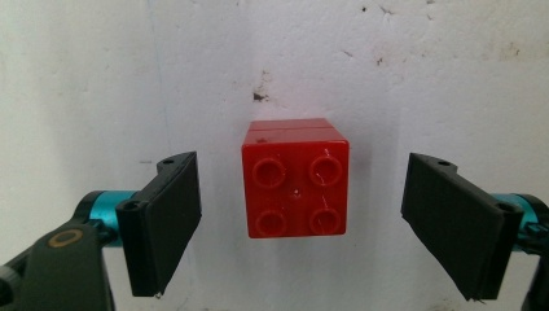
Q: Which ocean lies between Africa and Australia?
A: The Indian Ocean lies between Africa and Australia.
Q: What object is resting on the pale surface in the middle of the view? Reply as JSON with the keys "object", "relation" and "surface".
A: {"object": "red block with round studs", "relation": "on", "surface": "pale surface"}
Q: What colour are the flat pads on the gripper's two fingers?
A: Black
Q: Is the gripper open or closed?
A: Open
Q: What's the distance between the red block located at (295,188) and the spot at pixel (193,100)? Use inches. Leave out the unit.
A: 2.4
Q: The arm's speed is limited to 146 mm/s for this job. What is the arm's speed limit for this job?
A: 146 mm/s
